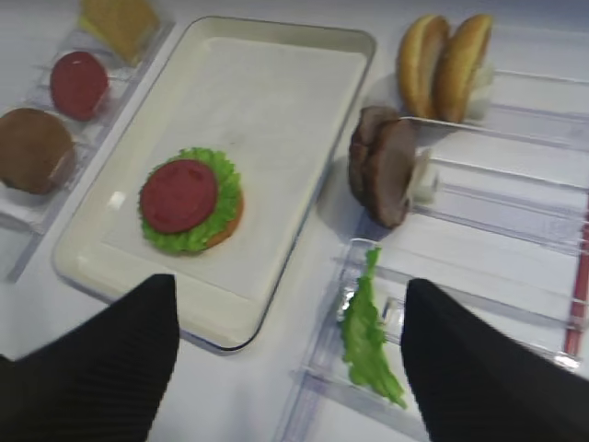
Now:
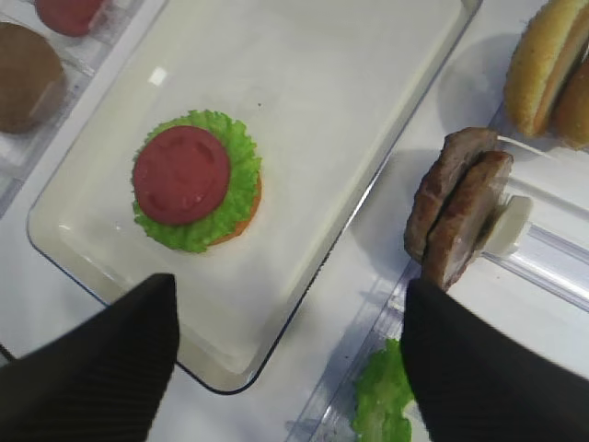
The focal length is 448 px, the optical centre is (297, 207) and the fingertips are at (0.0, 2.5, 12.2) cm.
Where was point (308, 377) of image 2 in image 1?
[302, 331]
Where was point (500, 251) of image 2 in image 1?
[425, 200]
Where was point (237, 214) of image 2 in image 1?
[227, 215]
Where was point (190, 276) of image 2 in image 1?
[192, 275]
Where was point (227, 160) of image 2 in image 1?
[214, 179]
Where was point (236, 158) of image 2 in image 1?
[221, 177]
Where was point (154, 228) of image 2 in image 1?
[160, 240]
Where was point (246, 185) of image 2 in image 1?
[230, 194]
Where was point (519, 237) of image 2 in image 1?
[427, 173]
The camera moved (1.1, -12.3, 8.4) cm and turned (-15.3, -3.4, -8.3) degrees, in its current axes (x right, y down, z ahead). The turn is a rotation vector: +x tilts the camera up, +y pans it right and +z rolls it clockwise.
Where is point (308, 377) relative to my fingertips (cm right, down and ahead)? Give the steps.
In image 1: (302, 331)
Lens distortion: small
With the camera's turn undone = (302, 331) rotated by (15.3, 3.4, 8.3) degrees = (319, 210)
Parallax in y = 210 - 377 = -167 px
Pixels from centre = 210 - 207 = 3 px
Depth = (focal length * move down - pixels from centre * move ahead) / parallax = (448 * (-12.3) - 3 * 8.4) / (-167) = (-5510.4 - 25.2) / (-167) = -5535.6 / (-167) = 33.1 cm
Right of the camera = (x - centre x) * depth / focal length = (308 - 297) * 33.1 / 448 = 0.8 cm
Down from the camera = (y - centre y) * depth / focal length = (377 - 207) * 33.1 / 448 = 12.6 cm
Offset = (right, down, depth) - fingertips = (0.8, 12.6, 33.1) - (0.0, 2.5, 12.2) = (0.8, 10.1, 20.9) cm
If I closed now, would that point be between the fingertips? no
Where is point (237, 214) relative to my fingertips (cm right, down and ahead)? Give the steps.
In image 1: (227, 215)
Lens distortion: small
With the camera's turn undone = (227, 215) rotated by (15.3, 3.4, 8.3) degrees = (261, 85)
Parallax in y = 85 - 214 = -129 px
Pixels from centre = 85 - 207 = -122 px
Depth = (focal length * move down - pixels from centre * move ahead) / parallax = (448 * (-12.3) - (-122) * 8.4) / (-129) = (-5510.4 - (-1024.8)) / (-129) = -4485.6 / (-129) = 34.8 cm
Right of the camera = (x - centre x) * depth / focal length = (237 - 297) * 34.8 / 448 = -4.7 cm
Down from the camera = (y - centre y) * depth / focal length = (214 - 207) * 34.8 / 448 = 0.5 cm
Offset = (right, down, depth) - fingertips = (-4.7, 0.5, 34.8) - (0.0, 2.5, 12.2) = (-4.7, -2.0, 22.6) cm
If I closed now, would that point be between the fingertips? no
